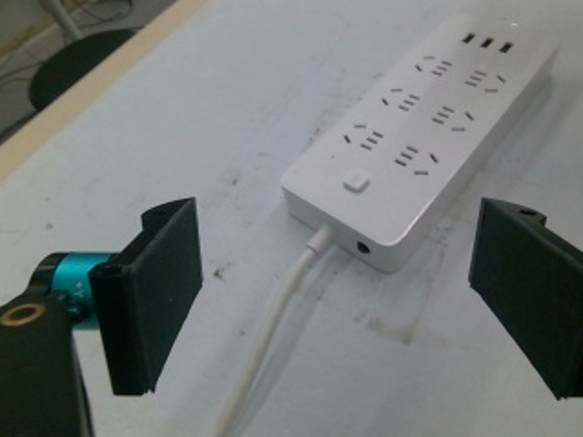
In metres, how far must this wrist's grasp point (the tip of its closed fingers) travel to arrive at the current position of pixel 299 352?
0.12

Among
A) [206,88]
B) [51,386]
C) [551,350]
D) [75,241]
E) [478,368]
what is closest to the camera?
[51,386]

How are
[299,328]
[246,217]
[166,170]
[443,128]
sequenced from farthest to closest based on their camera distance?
[166,170] > [246,217] > [443,128] > [299,328]

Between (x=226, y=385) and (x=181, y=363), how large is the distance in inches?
1.21

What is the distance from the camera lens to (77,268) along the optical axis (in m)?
0.08

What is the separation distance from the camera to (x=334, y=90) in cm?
33.3

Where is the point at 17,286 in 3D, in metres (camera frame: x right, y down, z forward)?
(-0.191, 0.048, 0.279)

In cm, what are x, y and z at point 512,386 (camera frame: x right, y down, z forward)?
(10.3, 7.9, 18.1)

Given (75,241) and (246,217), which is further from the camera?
(75,241)

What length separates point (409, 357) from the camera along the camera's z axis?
0.20 meters

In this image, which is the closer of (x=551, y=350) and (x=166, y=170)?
(x=551, y=350)

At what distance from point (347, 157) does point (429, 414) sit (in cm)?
14.7

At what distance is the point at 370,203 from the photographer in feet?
0.73

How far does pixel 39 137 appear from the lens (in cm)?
41.0

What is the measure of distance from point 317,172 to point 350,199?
3.0 centimetres

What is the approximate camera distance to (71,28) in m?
1.66

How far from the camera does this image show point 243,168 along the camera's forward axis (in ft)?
0.99

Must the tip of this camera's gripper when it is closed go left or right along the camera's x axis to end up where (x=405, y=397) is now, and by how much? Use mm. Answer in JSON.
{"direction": "right", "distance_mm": 42}

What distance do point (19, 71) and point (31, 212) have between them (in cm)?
218.1

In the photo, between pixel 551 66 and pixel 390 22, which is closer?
pixel 551 66

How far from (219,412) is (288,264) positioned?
0.09 m

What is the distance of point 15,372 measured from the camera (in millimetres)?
55

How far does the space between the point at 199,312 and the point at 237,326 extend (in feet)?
0.09

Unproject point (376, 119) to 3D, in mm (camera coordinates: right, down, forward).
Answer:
(56, -66, 260)

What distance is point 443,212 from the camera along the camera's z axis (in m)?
0.24

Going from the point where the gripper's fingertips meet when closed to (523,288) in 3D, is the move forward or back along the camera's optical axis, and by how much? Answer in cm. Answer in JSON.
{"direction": "back", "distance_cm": 2.6}

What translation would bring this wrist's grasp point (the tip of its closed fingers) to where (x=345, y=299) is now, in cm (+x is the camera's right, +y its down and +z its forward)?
(1.8, 3.8, 11.0)
